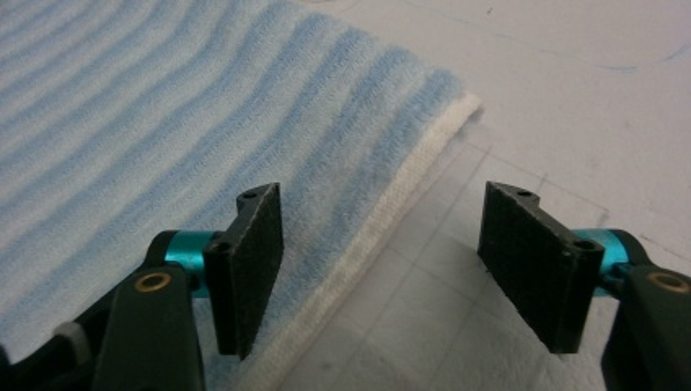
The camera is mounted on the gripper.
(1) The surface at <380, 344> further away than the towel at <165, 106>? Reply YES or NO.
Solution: NO
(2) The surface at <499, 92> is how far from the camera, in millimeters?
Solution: 134 mm
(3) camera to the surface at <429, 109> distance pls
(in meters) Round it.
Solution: 0.12 m
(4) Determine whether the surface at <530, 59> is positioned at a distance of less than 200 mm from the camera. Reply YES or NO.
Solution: YES
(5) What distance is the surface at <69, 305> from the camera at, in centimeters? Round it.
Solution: 10 cm
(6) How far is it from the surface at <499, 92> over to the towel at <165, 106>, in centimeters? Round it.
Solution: 13 cm
